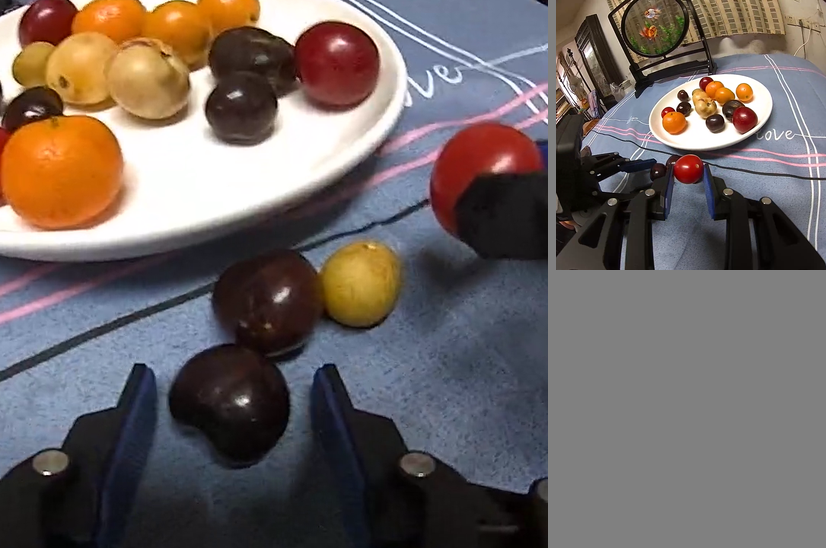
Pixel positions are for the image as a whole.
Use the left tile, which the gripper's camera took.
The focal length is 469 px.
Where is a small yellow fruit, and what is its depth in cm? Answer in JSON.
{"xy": [360, 283], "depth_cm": 13.0}
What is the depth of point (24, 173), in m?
0.140
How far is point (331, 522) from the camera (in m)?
0.106
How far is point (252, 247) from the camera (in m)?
0.163
